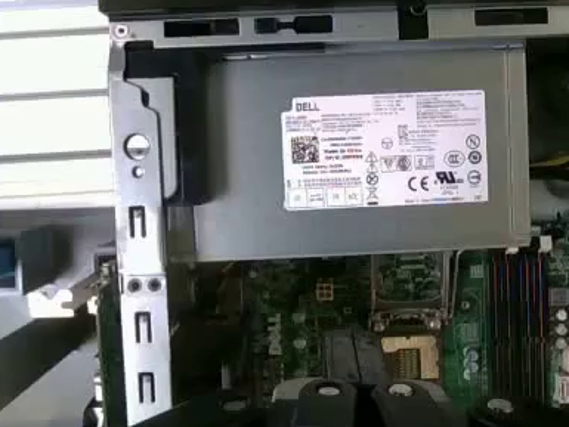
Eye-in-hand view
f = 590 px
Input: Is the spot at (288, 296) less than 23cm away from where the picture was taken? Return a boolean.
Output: False
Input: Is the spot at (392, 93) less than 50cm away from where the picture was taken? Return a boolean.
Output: True
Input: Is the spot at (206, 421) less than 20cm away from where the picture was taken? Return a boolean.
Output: True
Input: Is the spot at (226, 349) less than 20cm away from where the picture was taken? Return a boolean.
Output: False
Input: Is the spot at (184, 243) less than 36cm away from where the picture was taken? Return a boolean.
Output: True
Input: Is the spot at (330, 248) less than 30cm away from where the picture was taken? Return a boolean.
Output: True
